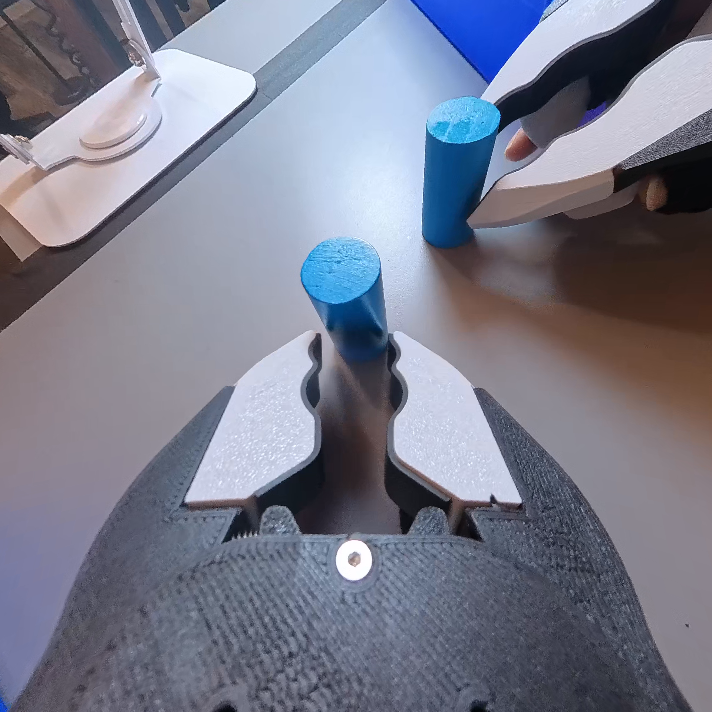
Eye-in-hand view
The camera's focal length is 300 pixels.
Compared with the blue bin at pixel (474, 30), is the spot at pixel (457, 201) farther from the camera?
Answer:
No.
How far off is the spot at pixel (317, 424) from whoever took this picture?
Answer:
~80 mm.
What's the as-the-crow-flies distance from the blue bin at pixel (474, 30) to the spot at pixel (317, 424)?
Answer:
~301 mm.
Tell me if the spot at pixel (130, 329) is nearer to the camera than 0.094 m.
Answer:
No.
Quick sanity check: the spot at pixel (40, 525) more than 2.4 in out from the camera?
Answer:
Yes.
